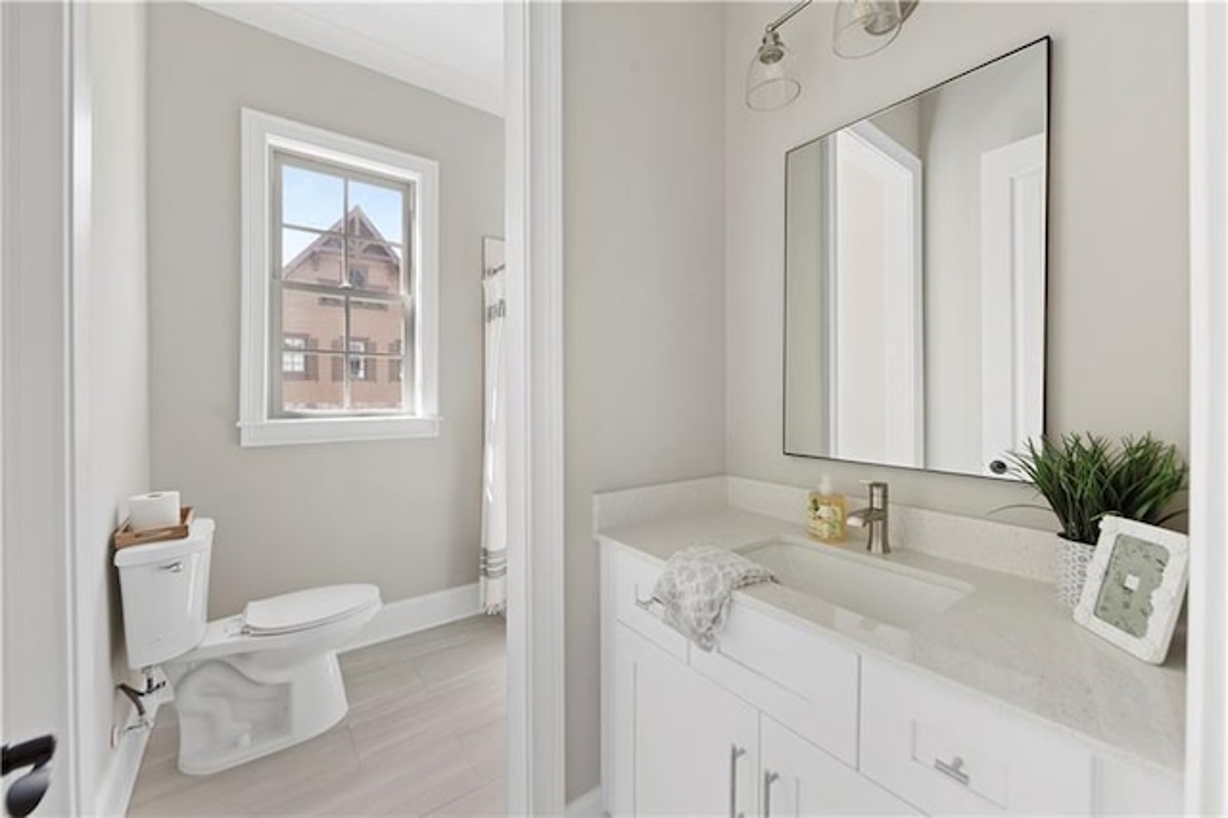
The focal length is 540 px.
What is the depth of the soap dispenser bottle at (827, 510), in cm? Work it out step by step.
Opposite edges: (827, 476), (827, 543)
Real size ≈ 17.6 cm
Size in pixels = 543 - 476 = 67 px
Distance from the camera = focal length * real size / size in pixels = 540 * 17.6 / 67 = 141.9 cm
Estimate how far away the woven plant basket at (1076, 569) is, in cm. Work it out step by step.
Opposite edges: (1083, 543), (1064, 605)
Real size ≈ 11.9 cm
Size in pixels = sqrt((1083 - 1064)^2 + (605 - 543)^2) = 65 px
Distance from the camera = focal length * real size / size in pixels = 540 * 11.9 / 65 = 98.9 cm
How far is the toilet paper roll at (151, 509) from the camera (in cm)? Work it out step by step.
Opposite edges: (127, 512), (180, 512)
Real size ≈ 16.9 cm
Size in pixels = 180 - 127 = 53 px
Distance from the camera = focal length * real size / size in pixels = 540 * 16.9 / 53 = 172.2 cm
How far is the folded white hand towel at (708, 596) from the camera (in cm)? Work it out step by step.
Opposite edges: (738, 553), (668, 625)
Real size ≈ 21.3 cm
Size in pixels = sqrt((738 - 668)^2 + (625 - 553)^2) = 100 px
Distance from the camera = focal length * real size / size in pixels = 540 * 21.3 / 100 = 115.0 cm
